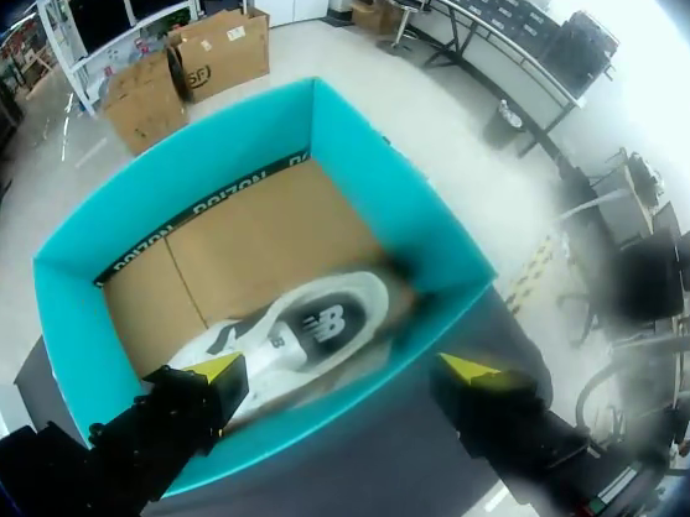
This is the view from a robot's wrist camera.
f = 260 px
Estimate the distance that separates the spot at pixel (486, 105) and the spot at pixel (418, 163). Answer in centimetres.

122.0 centimeters

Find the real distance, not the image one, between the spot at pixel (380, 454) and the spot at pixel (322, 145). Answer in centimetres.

42.9 centimeters

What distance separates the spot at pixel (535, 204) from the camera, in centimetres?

153.0 centimeters

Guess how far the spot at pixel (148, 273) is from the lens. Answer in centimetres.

29.2 centimeters

